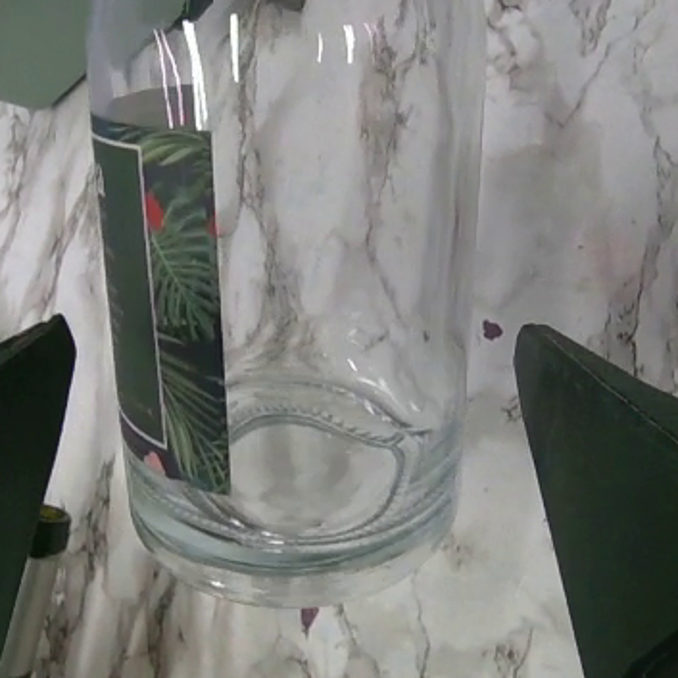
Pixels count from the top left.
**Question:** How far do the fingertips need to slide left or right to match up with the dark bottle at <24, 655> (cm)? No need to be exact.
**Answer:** 13 left

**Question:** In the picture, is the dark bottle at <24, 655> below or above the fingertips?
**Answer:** below

